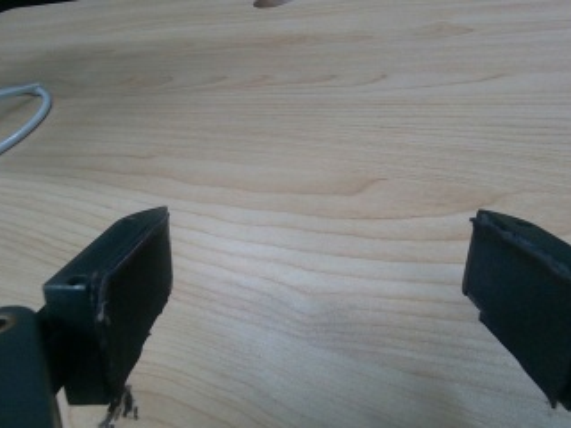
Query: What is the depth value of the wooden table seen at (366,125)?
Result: 21 centimetres.
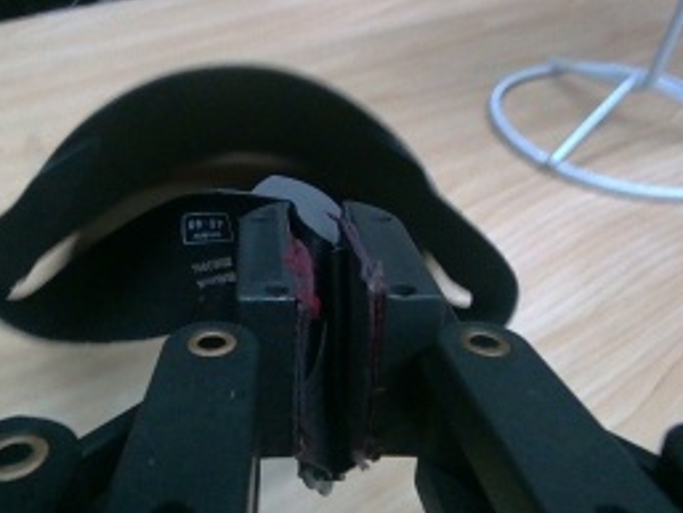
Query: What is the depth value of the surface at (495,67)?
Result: 39 centimetres.
